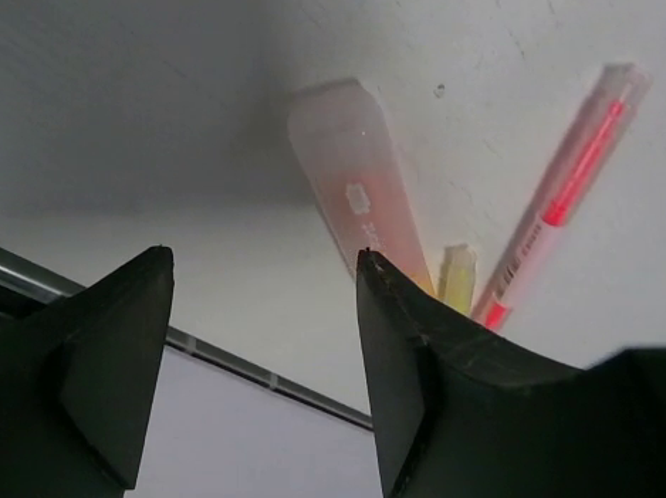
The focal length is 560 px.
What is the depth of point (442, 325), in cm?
9.1
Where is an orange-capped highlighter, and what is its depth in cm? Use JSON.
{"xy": [338, 129], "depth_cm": 14.8}
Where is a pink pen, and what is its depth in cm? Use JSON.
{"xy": [602, 118], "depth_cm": 14.7}
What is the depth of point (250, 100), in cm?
13.8
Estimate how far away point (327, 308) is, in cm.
21.6
